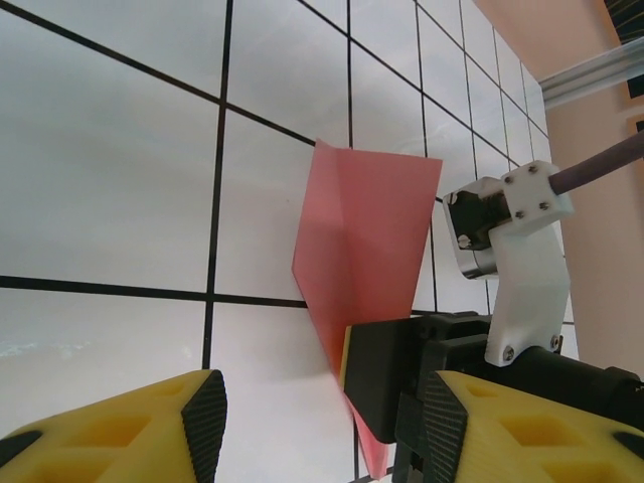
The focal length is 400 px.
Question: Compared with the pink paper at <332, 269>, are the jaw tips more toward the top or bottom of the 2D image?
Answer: bottom

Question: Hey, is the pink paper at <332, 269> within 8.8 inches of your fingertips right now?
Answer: yes

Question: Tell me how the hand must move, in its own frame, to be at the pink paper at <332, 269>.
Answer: right: 0.2 inches, then down: 1.9 inches, then forward: 5.5 inches

